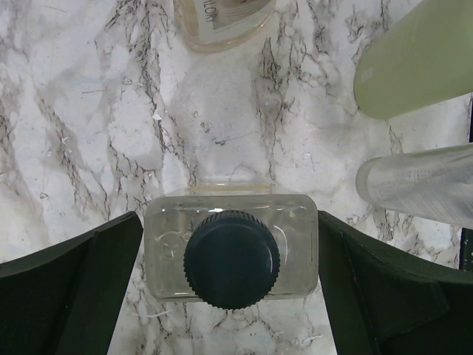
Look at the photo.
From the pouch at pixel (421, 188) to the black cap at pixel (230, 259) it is 151 millimetres.
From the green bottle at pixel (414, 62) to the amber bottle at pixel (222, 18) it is 137 millimetres.
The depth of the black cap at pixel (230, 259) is 103 millimetres.
